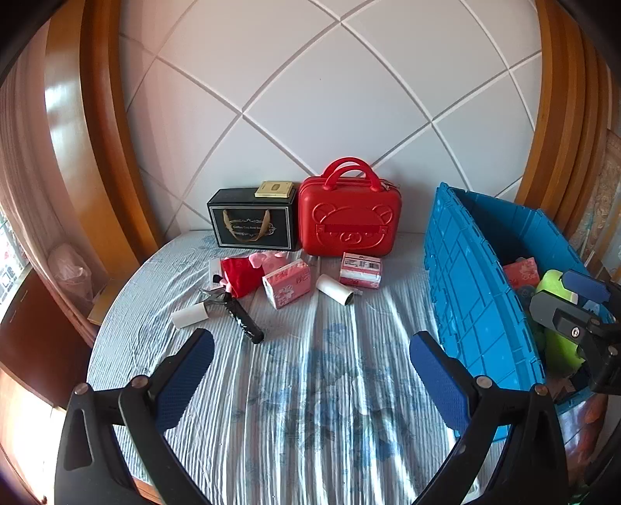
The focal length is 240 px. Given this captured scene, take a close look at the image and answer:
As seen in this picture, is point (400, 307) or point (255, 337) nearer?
point (255, 337)

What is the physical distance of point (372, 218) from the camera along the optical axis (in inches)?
25.30

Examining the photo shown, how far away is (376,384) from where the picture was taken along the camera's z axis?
1.491 ft

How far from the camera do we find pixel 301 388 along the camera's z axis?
0.454 metres

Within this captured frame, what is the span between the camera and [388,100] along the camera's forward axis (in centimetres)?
56.1

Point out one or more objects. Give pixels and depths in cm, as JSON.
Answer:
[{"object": "red case", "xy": [349, 217], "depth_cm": 64.3}, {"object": "bed", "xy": [310, 388], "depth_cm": 45.6}, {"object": "red-and-pink soft toy", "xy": [248, 272], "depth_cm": 61.0}, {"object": "red-and-white pack", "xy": [360, 270], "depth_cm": 64.7}, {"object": "pink tissue pack", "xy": [287, 283], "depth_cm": 58.8}, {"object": "black box", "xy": [252, 223], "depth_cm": 72.0}]

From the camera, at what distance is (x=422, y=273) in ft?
2.314

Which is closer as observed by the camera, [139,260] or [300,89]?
[300,89]

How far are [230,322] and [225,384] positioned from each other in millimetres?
172

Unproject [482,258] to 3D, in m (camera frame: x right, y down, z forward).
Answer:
(0.293, -0.008, 0.328)

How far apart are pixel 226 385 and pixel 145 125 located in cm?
87.8

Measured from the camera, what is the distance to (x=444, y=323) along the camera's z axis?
439mm

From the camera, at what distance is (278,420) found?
0.401 meters

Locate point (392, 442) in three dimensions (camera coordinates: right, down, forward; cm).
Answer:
(16.4, 35.6, 35.2)

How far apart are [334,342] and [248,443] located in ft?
0.996

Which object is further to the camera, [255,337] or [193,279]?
[193,279]

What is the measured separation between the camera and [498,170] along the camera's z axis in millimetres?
648

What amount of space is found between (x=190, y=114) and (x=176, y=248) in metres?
0.495
